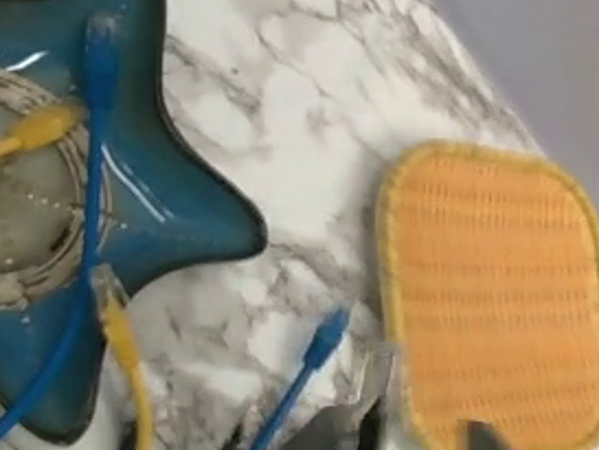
Behind the spot at pixel (134,229), at a greater camera distance, sits the spot at pixel (387,304), by 0.072 meters.
The spot at pixel (461,339) sits 0.506 meters from the camera.
The range from the camera to the spot at pixel (569,380) is 0.542 meters.
Relative to the camera, the spot at pixel (354,49) sits at a depth of 0.526 meters.
